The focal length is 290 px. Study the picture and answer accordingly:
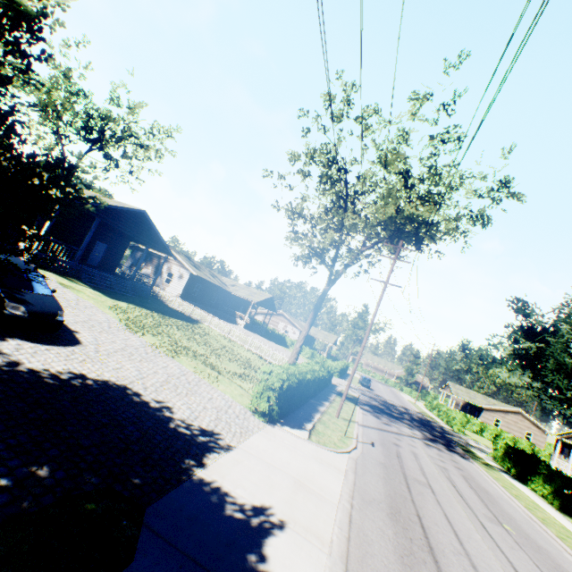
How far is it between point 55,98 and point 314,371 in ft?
136

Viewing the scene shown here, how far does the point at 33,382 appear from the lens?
6.85 meters

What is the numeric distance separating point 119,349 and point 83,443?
20.5 feet

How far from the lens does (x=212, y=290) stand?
41312mm

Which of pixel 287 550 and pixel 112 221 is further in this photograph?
pixel 112 221

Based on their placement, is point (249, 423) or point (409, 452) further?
point (409, 452)

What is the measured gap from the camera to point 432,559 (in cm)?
711

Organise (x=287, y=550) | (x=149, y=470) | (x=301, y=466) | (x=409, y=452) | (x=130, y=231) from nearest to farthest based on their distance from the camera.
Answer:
(x=287, y=550), (x=149, y=470), (x=301, y=466), (x=409, y=452), (x=130, y=231)

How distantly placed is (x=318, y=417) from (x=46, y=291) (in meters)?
13.4

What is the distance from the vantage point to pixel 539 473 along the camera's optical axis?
20.5 m

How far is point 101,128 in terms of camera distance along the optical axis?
111 feet

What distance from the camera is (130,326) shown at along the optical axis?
1516cm

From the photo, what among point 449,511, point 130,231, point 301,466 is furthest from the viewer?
point 130,231

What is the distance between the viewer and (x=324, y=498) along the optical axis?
307 inches

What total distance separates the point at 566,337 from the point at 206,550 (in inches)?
825

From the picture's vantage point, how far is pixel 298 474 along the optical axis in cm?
846

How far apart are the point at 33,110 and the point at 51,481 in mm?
5679

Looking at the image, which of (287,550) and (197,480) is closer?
(287,550)

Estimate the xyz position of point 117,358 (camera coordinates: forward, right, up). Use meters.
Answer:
(10.46, -6.16, -2.66)

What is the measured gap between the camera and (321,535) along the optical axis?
6.20m

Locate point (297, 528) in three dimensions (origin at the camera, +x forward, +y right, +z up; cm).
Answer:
(608, 24, -516)

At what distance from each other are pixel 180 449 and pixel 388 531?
19.1 ft

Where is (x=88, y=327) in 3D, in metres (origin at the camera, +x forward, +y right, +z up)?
(11.96, -8.28, -1.74)
